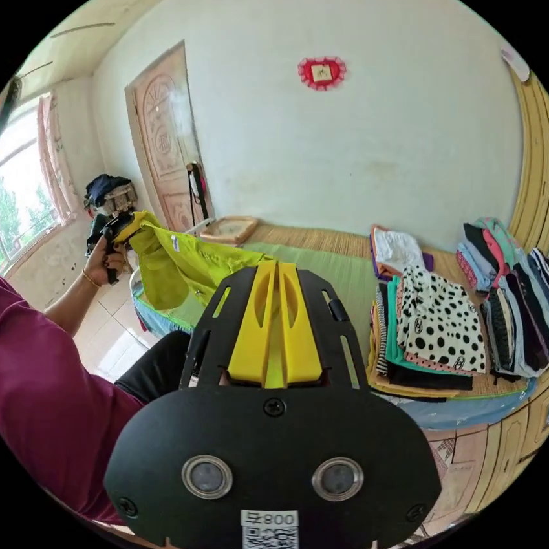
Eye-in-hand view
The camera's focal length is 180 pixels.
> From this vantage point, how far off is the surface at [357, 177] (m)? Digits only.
1.1
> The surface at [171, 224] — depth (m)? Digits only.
2.4
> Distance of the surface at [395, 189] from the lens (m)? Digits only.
1.1
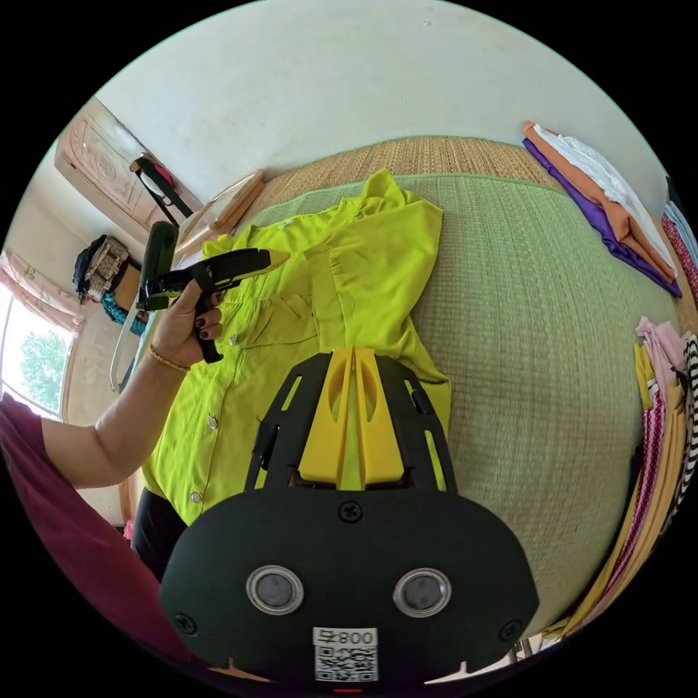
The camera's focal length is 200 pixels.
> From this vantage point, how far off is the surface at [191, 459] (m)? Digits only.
0.3
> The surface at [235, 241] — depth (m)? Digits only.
0.5
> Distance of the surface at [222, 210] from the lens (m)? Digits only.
0.5
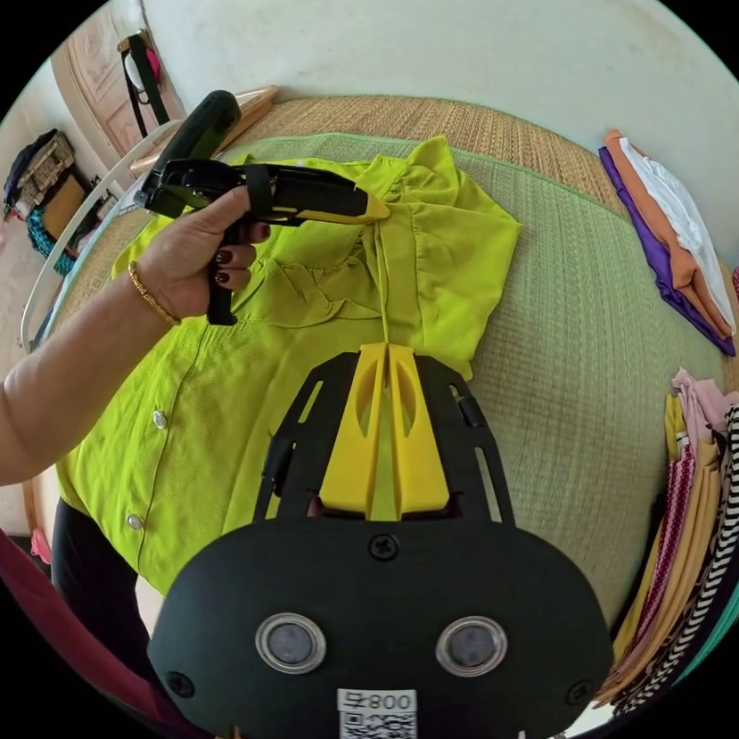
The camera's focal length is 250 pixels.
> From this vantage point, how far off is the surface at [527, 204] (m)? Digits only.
0.3
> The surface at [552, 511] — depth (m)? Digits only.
0.2
